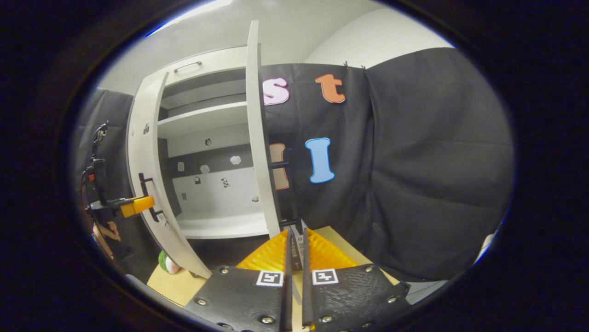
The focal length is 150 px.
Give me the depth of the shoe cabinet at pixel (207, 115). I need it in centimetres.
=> 40.5 cm.
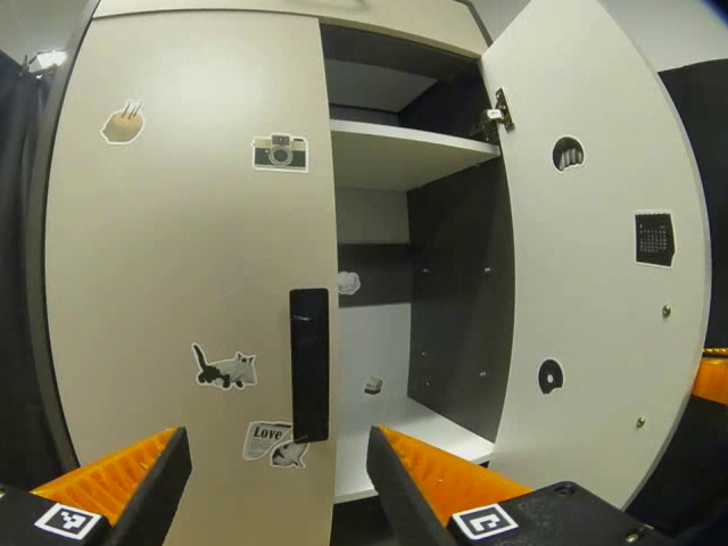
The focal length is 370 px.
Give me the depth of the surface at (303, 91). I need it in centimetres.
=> 28.0 cm.
